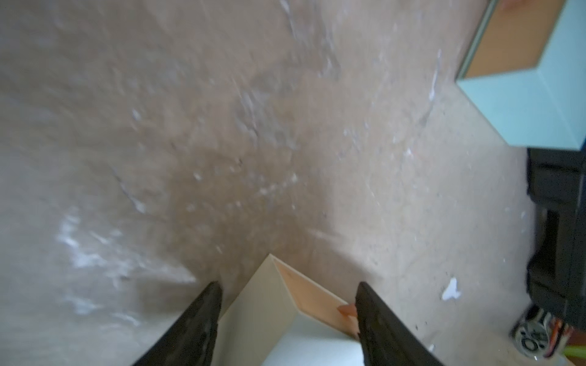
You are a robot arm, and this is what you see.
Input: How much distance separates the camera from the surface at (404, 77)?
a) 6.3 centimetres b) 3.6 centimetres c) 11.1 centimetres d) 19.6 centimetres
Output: c) 11.1 centimetres
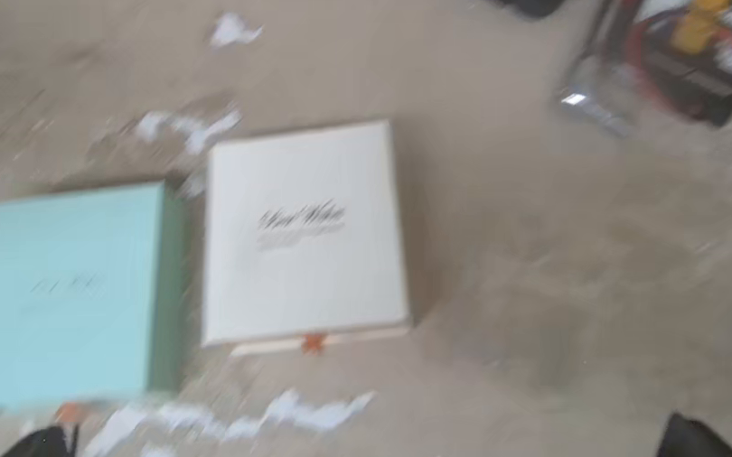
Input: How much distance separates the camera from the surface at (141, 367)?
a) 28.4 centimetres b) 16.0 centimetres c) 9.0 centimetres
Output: a) 28.4 centimetres
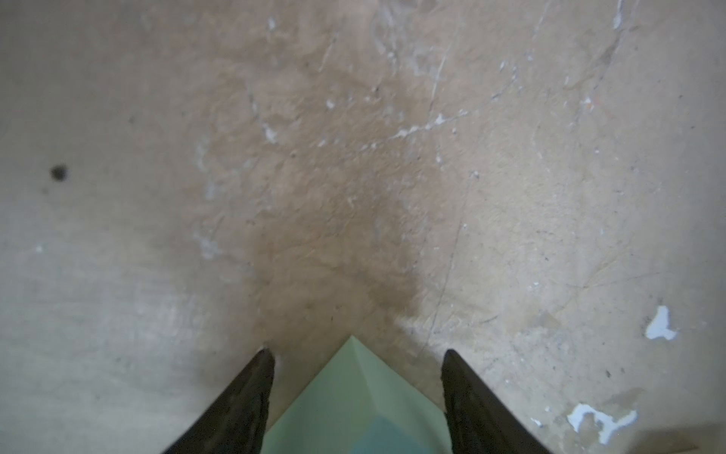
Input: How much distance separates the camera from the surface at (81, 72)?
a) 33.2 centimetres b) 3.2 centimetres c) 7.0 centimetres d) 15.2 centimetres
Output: c) 7.0 centimetres
